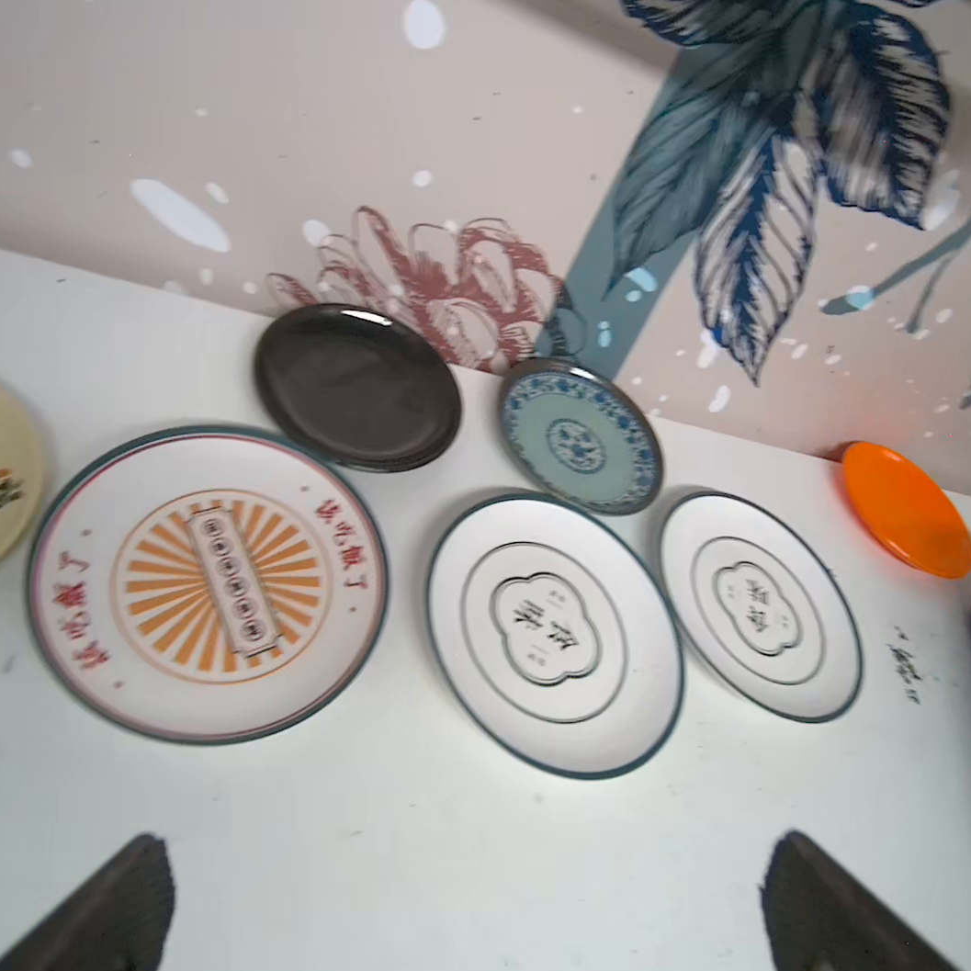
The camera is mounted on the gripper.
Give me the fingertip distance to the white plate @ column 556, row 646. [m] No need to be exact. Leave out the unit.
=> 0.31
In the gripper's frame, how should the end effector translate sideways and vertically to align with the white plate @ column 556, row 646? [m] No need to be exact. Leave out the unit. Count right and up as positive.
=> (0.06, -0.17)
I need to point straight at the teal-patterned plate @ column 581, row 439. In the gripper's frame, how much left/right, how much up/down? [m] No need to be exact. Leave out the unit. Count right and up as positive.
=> (0.10, -0.10)
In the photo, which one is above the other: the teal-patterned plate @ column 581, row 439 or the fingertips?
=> the teal-patterned plate @ column 581, row 439
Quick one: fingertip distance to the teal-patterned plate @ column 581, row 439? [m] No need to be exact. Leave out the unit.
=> 0.45
